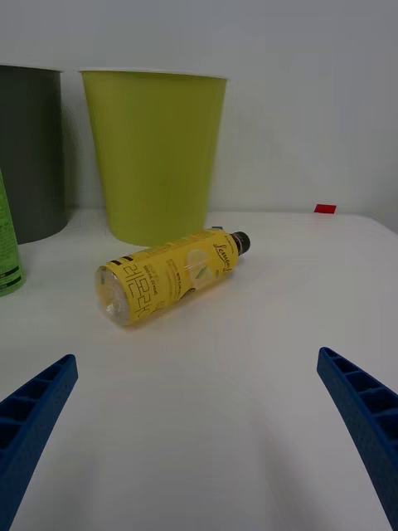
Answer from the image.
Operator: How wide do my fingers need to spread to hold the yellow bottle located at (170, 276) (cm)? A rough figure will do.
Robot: 6 centimetres
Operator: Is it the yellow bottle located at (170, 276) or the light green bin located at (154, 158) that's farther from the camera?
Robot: The light green bin
